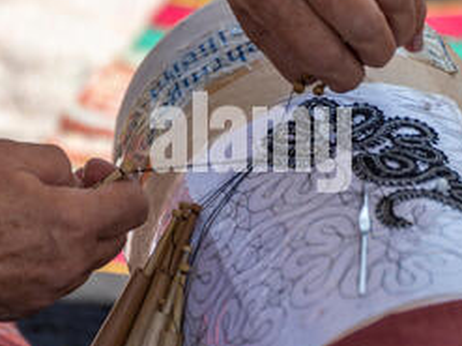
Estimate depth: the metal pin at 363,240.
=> 87.5 centimetres.
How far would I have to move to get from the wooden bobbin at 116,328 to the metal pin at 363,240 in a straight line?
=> 16.7 centimetres.
